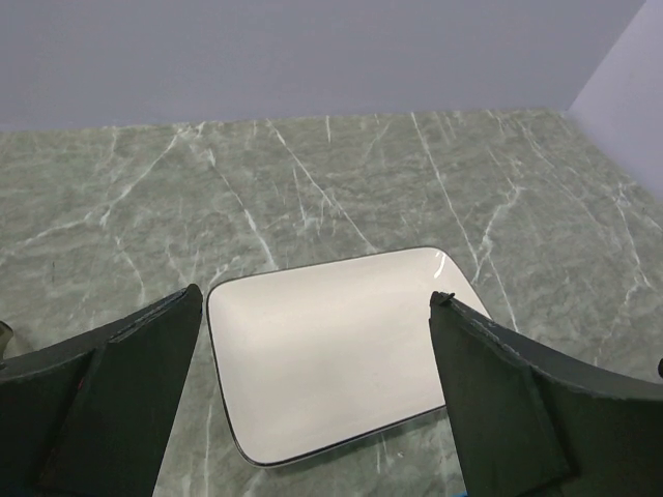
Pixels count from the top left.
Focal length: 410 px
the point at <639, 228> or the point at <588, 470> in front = The point at <588, 470>
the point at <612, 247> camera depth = 539 mm
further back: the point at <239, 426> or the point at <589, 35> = The point at <589, 35>
